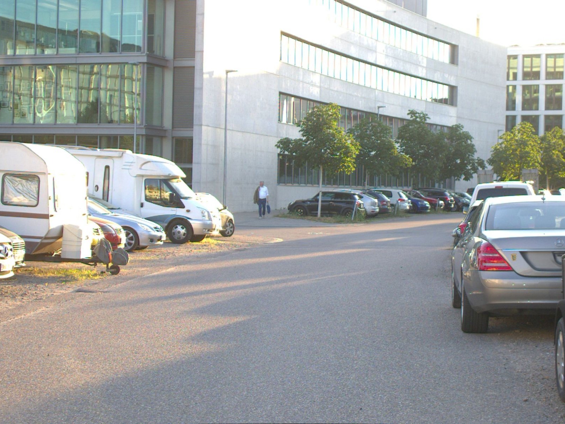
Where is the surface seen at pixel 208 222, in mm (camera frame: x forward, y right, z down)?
(35648, -2179, 302)

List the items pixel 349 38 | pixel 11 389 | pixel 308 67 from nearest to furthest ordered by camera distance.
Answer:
pixel 11 389
pixel 308 67
pixel 349 38

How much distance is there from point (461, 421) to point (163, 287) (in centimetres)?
1205

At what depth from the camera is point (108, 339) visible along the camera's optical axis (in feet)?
42.0

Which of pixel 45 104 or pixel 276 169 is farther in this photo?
pixel 276 169

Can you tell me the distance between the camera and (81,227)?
22501 millimetres

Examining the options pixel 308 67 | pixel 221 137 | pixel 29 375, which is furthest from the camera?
pixel 308 67

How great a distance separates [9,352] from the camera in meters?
11.8

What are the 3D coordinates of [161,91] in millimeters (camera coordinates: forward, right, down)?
(60986, -6084, -6045)

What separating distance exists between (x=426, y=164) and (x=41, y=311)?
62.4m

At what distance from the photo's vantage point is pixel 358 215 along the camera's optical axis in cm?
5798

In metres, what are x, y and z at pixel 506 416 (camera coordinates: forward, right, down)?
(8.41, 1.56, 1.41)

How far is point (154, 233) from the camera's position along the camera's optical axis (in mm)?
30918

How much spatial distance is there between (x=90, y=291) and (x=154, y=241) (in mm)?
11716

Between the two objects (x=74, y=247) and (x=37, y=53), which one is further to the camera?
(x=37, y=53)

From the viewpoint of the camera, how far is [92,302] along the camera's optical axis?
1713 cm

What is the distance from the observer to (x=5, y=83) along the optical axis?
62.1 metres

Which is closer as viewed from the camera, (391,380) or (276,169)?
(391,380)

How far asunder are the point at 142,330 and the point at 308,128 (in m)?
59.0

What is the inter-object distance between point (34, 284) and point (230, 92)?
40498 mm

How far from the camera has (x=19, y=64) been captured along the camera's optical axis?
2431 inches

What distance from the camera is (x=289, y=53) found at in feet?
224

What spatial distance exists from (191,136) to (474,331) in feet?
158
